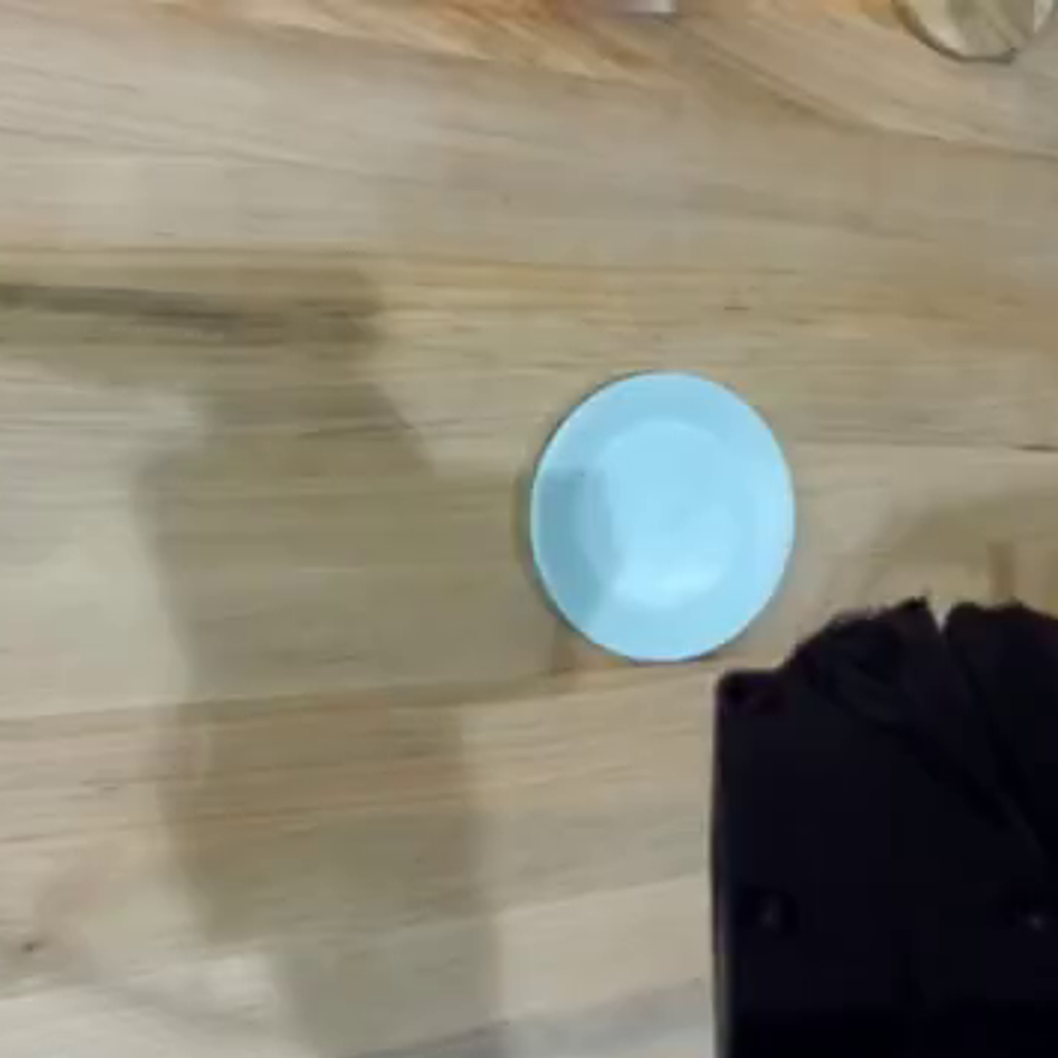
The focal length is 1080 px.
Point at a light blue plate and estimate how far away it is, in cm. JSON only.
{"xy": [663, 481], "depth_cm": 43.4}
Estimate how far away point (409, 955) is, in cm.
40.8
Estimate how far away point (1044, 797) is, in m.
0.14
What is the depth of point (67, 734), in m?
0.35
